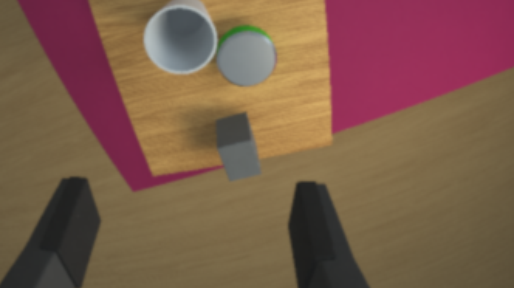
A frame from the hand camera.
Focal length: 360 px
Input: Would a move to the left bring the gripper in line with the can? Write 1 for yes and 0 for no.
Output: 0
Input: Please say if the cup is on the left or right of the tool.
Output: left
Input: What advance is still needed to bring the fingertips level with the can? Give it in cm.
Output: 36.7 centimeters
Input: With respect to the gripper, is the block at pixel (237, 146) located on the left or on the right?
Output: right
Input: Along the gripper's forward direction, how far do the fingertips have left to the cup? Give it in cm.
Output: 38.7 centimeters
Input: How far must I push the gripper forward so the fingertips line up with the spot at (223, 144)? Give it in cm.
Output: 32.7 centimeters
